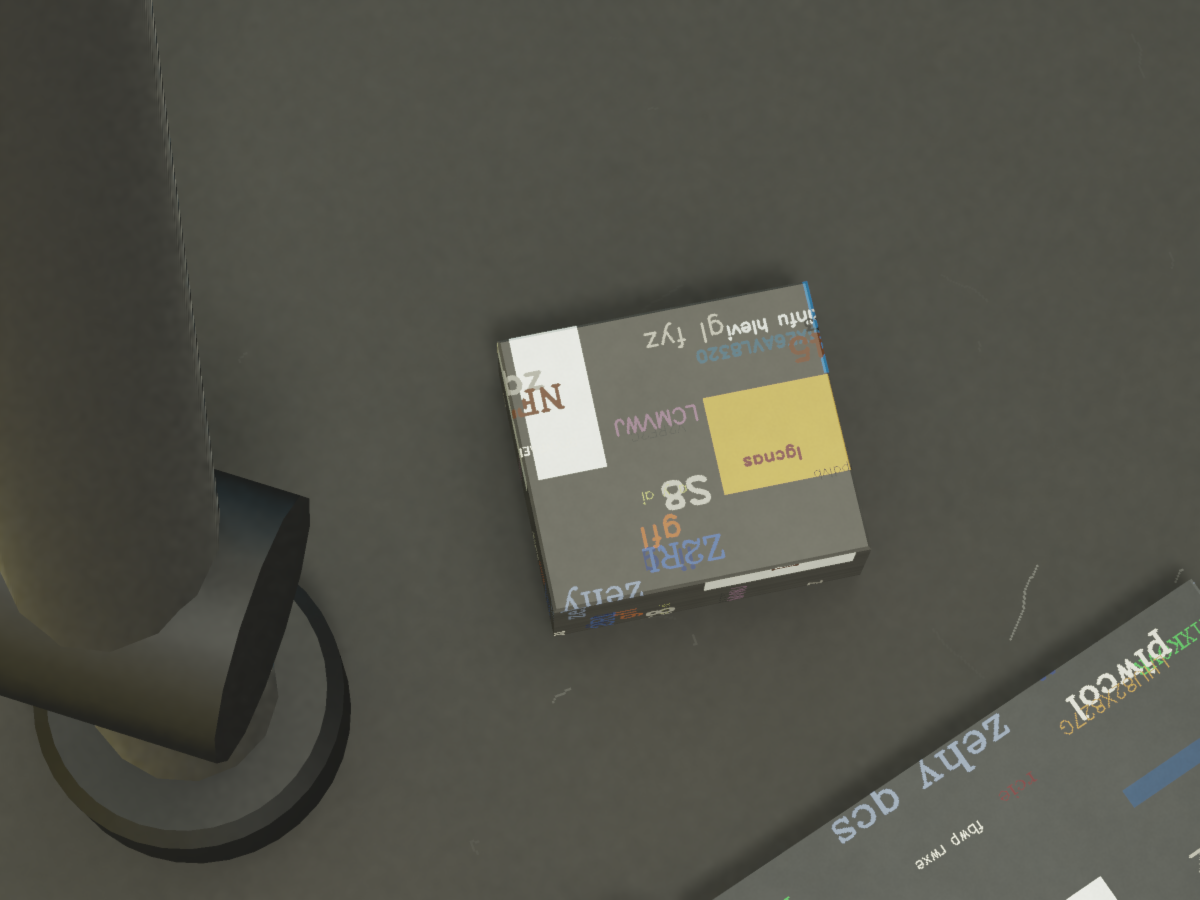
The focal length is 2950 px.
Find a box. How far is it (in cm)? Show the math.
Location: (682, 458)
Endpoints: (523, 489), (841, 425)
Apparent size = sqrt((841 - 523)^2 + (489 - 425)^2) = 324 px
Real size ≈ 8.4 cm
Distance from the camera = focal length * real size / apparent size = 2950 * 8.4 / 324 = 76.5 cm
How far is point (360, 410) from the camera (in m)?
0.795
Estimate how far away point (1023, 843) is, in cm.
74.6
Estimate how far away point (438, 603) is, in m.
0.781
